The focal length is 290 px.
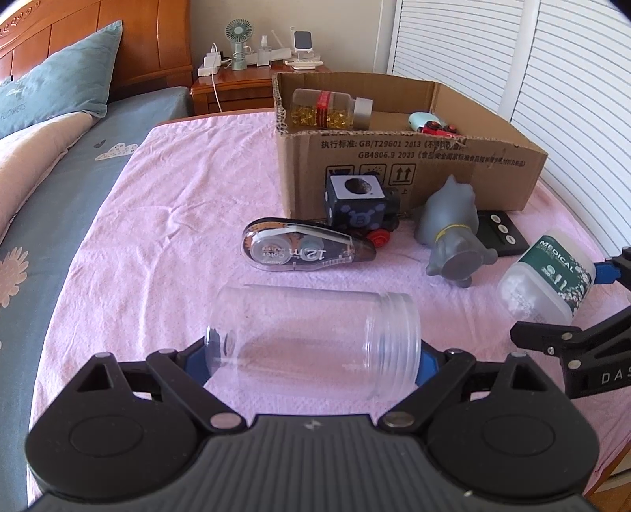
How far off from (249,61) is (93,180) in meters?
0.781

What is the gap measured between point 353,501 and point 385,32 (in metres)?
1.437

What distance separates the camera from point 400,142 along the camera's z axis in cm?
18.0

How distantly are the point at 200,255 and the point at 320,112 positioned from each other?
0.207 metres

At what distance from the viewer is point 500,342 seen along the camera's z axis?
0.526ft

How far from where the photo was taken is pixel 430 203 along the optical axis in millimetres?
195

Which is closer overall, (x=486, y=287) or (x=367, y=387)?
(x=367, y=387)

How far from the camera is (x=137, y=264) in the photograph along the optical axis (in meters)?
0.196

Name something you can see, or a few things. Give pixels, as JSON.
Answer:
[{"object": "clear jar", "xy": [316, 339]}]

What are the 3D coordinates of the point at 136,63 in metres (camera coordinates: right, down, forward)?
(-0.627, -0.722, 0.722)

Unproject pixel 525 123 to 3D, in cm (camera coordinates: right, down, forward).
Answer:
(47.8, -31.6, 46.9)

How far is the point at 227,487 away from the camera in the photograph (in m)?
0.039

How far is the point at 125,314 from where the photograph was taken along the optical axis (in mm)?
167

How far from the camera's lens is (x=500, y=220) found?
233mm

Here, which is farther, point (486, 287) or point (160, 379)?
point (486, 287)

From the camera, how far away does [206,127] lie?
35.6cm

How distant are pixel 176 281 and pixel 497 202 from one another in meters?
0.282

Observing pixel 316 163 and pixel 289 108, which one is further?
pixel 289 108
